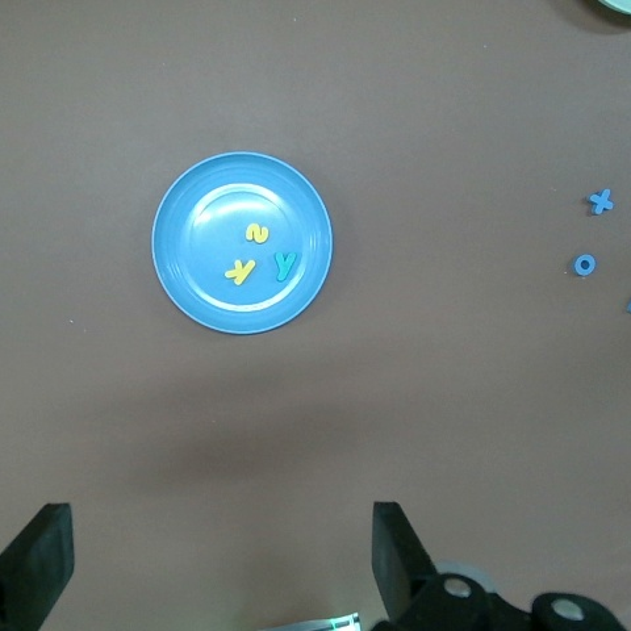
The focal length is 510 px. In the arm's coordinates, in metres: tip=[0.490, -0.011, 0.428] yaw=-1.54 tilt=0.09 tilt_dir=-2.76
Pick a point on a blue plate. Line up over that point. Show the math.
Blue plate: at (189, 283)
Where the gripper would land: (235, 311)
Error right in the image: about -0.051 m
Error up in the image: about 0.034 m
Image right, in the arm's axes = (cos(yaw), sin(yaw)) = (cos(-1.54), sin(-1.54)) = (0.031, -1.000)
Image up, in the arm's axes = (-sin(yaw), cos(yaw)) = (1.000, 0.031)
Move = error right * image right + error up * image up = -0.051 * (0.031, -1.000) + 0.034 * (1.000, 0.031) = (0.032, 0.052) m
New position = tip + move = (0.490, -0.011) + (0.032, 0.052) = (0.522, 0.041) m
Distance to move = sqrt(0.032^2 + 0.052^2) = 0.061 m
Lined up before moving (within 0.02 m)? 0.061 >= 0.02, so no
